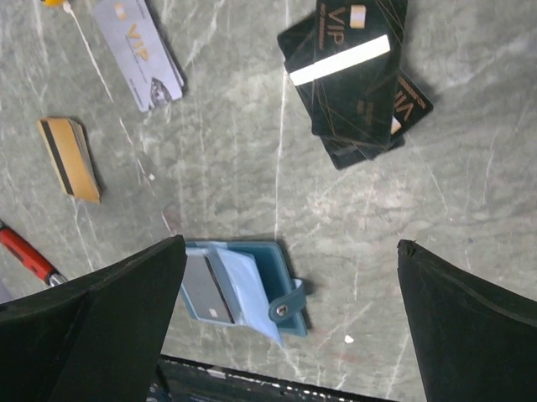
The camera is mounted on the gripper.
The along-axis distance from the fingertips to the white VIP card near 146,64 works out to 7.4 in.
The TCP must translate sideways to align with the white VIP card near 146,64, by 4.8 in to the left.
